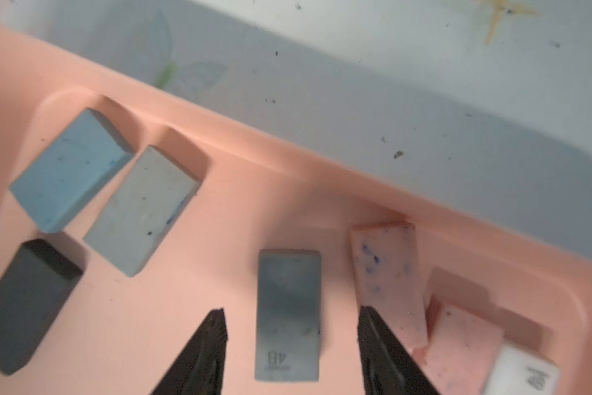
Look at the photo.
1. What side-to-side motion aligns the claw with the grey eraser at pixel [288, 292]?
0.1 cm to the right
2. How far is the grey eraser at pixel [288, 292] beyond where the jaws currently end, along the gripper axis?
1.5 cm
